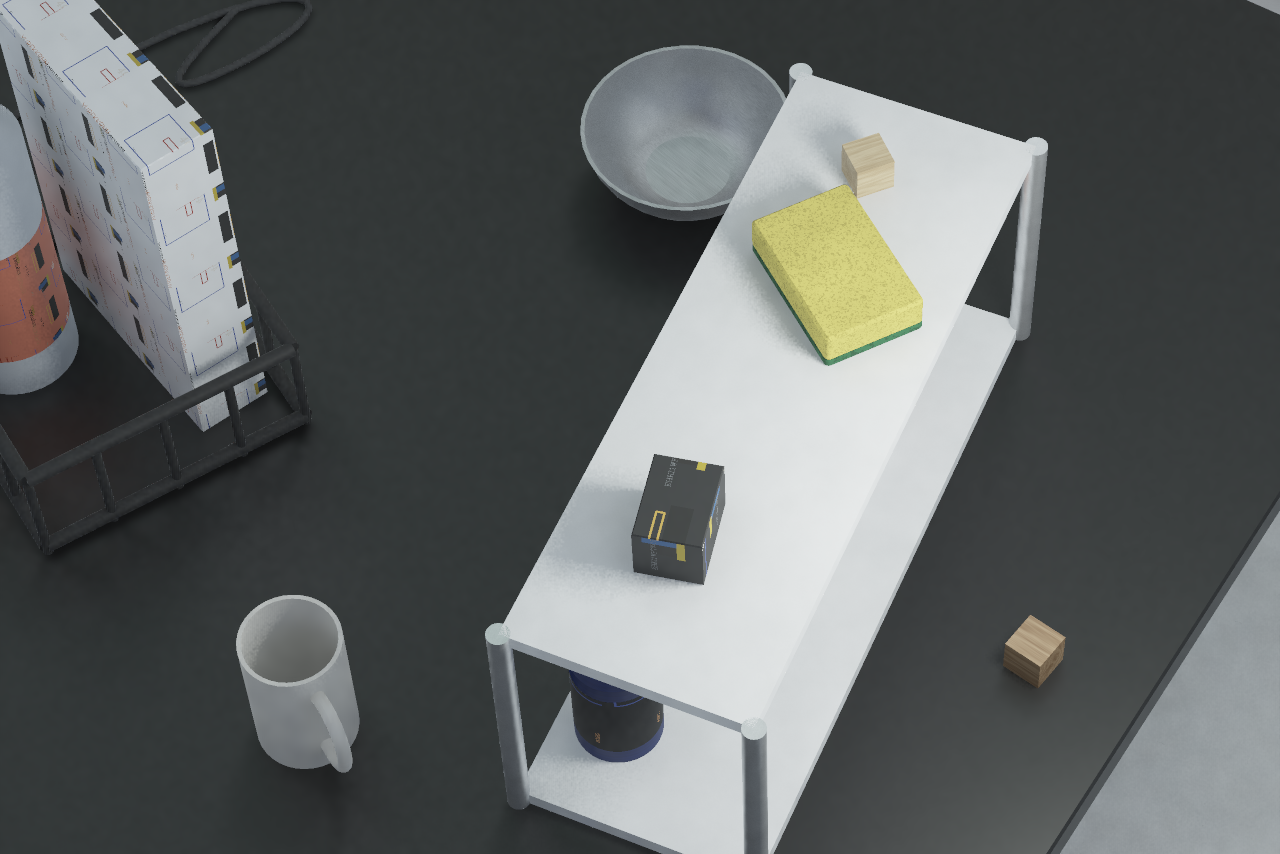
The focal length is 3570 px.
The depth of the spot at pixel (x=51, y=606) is 249cm.
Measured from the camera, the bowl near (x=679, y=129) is 270cm away.
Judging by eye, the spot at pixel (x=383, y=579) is 249cm from the camera.
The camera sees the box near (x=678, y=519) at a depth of 221cm.
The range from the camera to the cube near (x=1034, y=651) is 241cm.
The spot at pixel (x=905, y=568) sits 247cm from the camera.
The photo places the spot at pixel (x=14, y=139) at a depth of 242cm.
